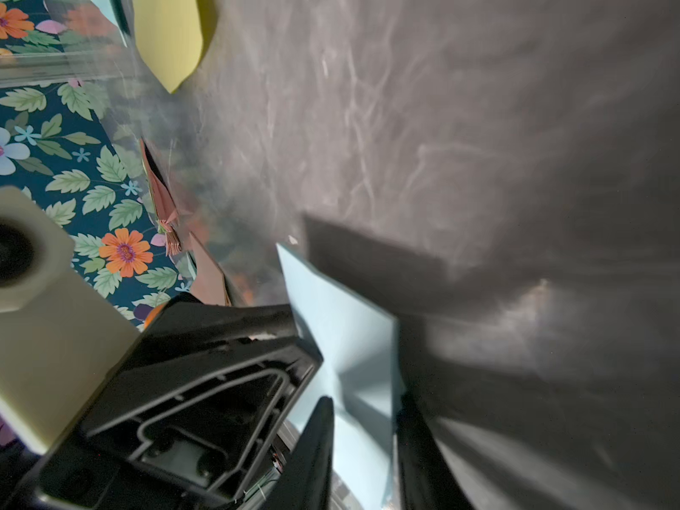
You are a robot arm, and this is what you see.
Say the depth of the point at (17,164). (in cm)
approx. 60.1 cm
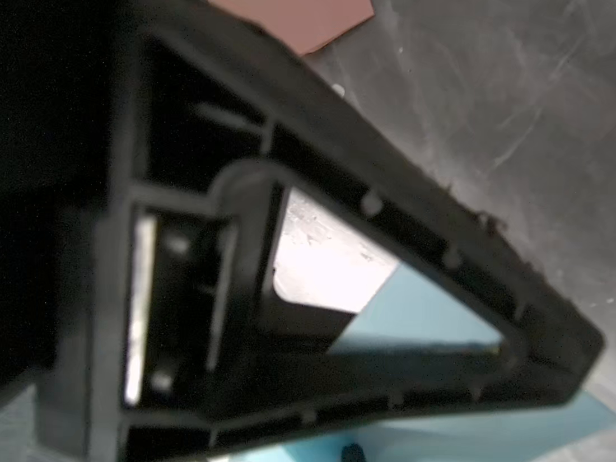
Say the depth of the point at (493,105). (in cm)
approx. 16.2 cm
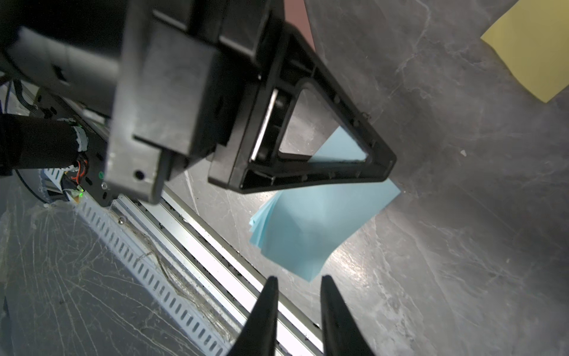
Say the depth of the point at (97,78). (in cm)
approx. 6.6 cm
